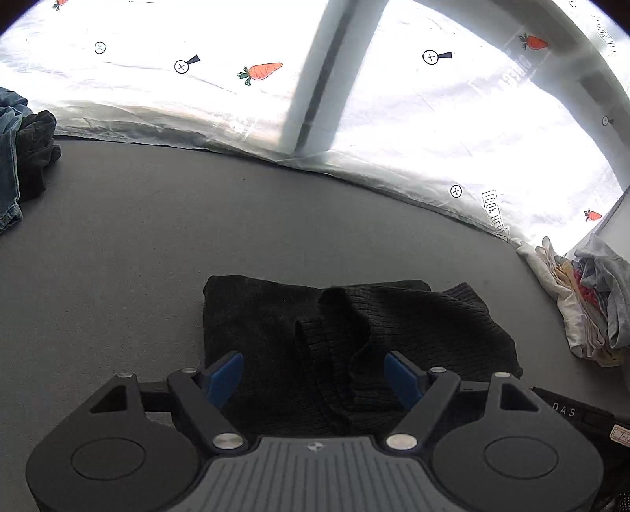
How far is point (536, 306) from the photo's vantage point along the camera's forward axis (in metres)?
0.43

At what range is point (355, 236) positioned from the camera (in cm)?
38.1

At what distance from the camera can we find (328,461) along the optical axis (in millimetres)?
54

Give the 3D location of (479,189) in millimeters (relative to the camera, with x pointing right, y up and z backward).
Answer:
(352, 210, -532)

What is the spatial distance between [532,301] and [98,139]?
86.0cm

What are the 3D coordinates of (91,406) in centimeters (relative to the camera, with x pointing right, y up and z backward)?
(-6.9, -3.7, -6.7)

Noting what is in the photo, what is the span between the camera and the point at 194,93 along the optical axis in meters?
0.39

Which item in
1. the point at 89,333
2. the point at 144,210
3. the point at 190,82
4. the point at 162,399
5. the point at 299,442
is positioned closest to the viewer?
the point at 299,442

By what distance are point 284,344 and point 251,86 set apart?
1.351ft

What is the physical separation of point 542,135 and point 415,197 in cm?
32.5

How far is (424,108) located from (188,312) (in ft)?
1.51

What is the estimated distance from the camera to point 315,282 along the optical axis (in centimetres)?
29.9

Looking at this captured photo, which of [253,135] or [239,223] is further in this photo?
[253,135]

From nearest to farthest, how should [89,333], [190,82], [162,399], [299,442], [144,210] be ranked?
1. [299,442]
2. [162,399]
3. [89,333]
4. [144,210]
5. [190,82]

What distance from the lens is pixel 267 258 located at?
30.2cm

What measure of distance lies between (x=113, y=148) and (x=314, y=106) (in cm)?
34.4

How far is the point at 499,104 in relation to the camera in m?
0.37

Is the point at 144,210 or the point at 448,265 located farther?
the point at 448,265

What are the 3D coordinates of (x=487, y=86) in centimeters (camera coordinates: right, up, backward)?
(29.3, 34.2, -34.6)

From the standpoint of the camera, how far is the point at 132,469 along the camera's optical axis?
1.78 inches

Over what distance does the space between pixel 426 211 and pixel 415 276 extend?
0.729ft

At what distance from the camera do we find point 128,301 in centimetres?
21.6

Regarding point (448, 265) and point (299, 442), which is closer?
point (299, 442)
